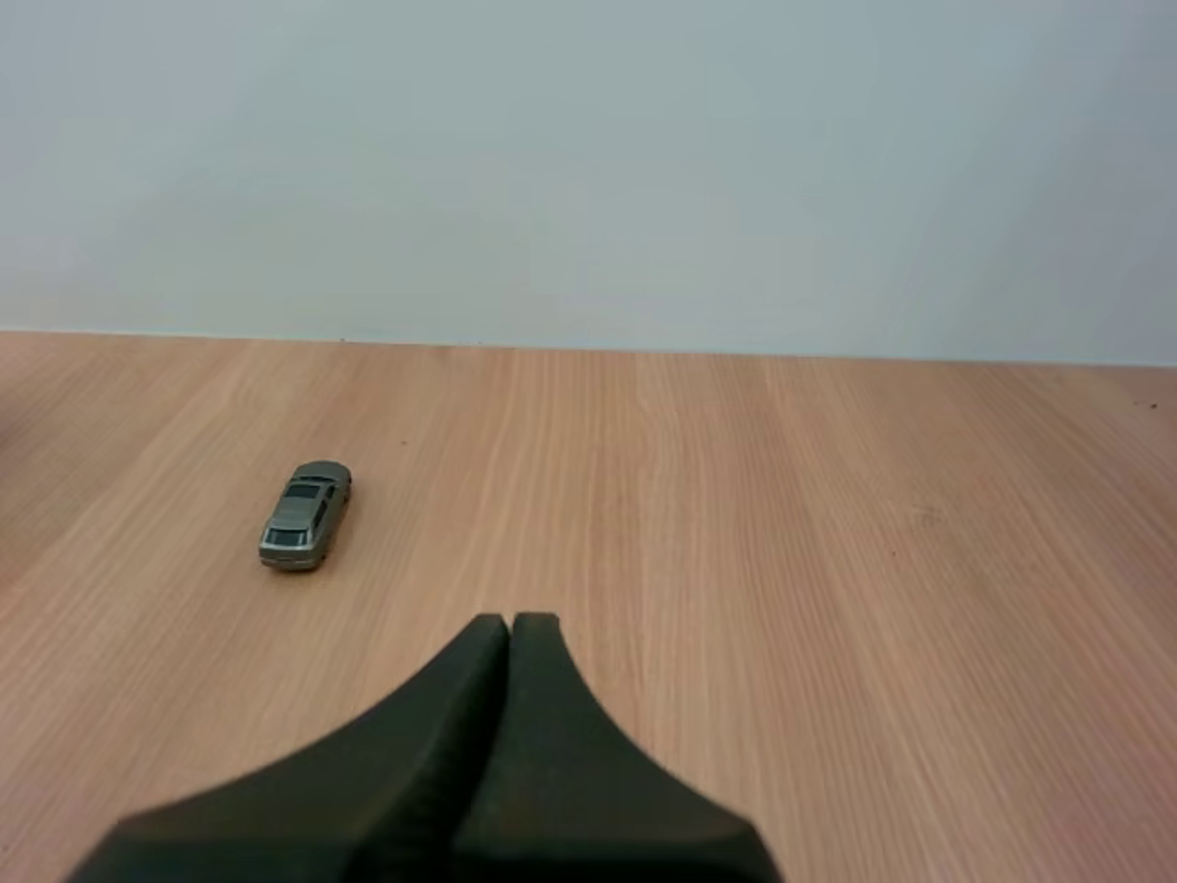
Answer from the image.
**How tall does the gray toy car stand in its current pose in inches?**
0.8 inches.

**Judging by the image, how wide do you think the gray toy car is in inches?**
1.1 inches.

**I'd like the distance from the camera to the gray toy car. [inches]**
12.1 inches.

